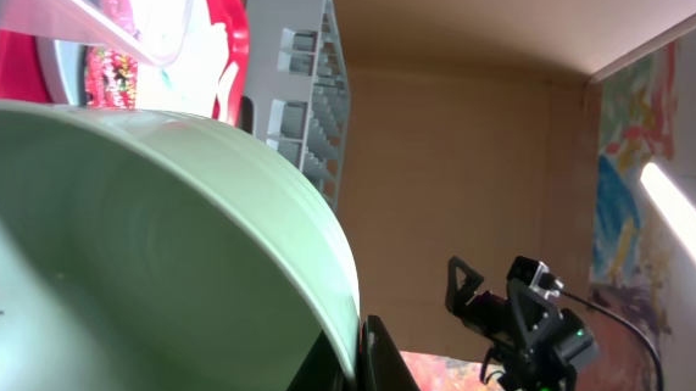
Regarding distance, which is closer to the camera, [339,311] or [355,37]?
[339,311]

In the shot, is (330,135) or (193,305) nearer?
(193,305)

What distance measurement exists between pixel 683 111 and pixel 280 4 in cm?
88.2

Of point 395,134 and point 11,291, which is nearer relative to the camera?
point 11,291

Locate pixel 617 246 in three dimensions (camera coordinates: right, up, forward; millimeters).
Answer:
(692, -131, 988)

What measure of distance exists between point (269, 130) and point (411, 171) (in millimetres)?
650

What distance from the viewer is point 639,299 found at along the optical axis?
3.090ft

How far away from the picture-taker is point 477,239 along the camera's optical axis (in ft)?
3.535

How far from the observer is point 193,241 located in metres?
0.137

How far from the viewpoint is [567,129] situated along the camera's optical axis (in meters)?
1.071

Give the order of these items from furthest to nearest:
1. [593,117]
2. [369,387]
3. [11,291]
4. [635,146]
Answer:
[593,117] → [635,146] → [11,291] → [369,387]

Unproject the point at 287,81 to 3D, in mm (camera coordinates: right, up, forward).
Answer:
(-77, 145, 504)

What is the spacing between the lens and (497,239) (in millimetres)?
1074

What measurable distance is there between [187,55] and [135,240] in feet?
0.890

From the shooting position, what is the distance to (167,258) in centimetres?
13.9

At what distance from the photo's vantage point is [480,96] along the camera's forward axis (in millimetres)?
1090

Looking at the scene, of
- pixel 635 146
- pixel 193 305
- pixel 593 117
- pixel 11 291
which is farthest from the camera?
pixel 593 117

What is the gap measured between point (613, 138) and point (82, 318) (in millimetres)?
1179

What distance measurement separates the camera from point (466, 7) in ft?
2.516

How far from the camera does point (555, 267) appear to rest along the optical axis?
106.4 centimetres

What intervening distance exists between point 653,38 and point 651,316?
633mm

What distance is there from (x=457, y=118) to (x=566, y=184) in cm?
34.8

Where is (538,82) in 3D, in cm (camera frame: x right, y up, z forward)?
(53.1, 31.7, 108.4)
